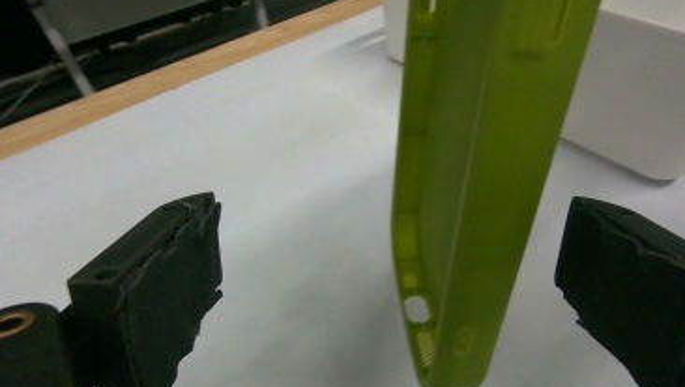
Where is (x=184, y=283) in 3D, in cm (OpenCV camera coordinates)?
(-3.1, 1.8, 8.1)

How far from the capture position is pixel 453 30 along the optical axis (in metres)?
0.111

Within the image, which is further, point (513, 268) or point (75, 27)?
point (75, 27)

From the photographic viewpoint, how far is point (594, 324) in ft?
0.273

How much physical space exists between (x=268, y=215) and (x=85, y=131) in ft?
0.674

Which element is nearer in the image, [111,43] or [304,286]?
[304,286]

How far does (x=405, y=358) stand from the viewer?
191 mm

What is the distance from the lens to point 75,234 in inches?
10.44

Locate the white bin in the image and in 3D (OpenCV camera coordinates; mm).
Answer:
(667,90), at (178, -57, 218)

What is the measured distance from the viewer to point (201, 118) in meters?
0.351

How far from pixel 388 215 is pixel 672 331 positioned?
19.2cm

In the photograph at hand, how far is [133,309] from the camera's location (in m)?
0.064

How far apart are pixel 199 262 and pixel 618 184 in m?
0.272

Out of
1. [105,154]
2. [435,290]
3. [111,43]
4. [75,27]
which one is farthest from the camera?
[111,43]

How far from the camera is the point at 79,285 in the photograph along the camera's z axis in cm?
6.1

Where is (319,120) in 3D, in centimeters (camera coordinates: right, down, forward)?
(-1.9, -5.9, 33.4)

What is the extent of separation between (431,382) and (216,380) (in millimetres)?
129

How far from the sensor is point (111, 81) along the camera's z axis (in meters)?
1.716
